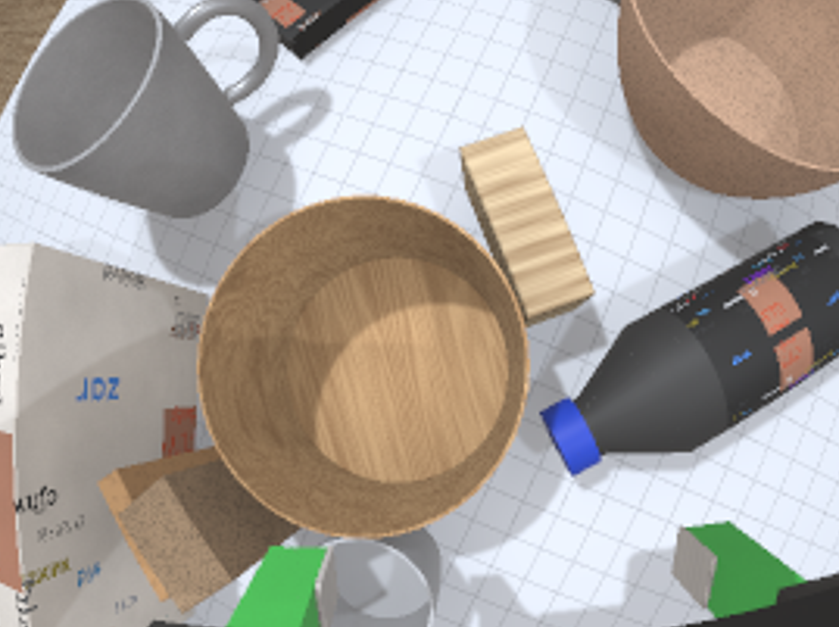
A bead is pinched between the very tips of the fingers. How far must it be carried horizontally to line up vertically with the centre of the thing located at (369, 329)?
about 7 cm
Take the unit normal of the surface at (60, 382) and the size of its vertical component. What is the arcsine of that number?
about 0°
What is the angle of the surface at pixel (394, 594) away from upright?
about 90°
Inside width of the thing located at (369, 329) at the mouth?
about 11 cm
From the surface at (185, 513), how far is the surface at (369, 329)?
about 13 cm
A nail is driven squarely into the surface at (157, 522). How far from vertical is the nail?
about 0°
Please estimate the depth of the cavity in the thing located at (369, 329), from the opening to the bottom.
about 8 cm
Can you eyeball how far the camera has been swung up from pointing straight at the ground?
about 10°
